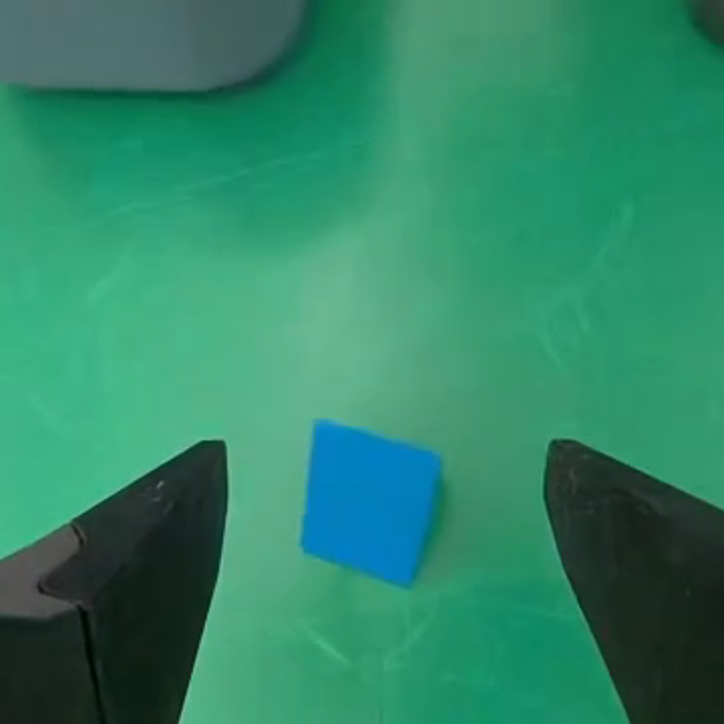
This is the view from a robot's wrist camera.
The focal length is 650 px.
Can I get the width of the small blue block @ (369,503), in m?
0.031
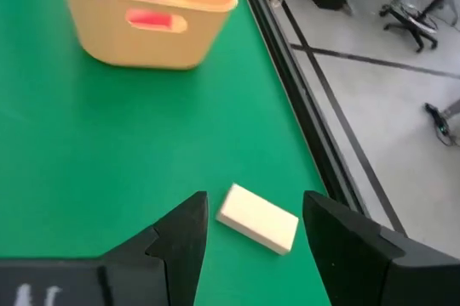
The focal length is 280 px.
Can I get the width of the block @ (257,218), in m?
0.032
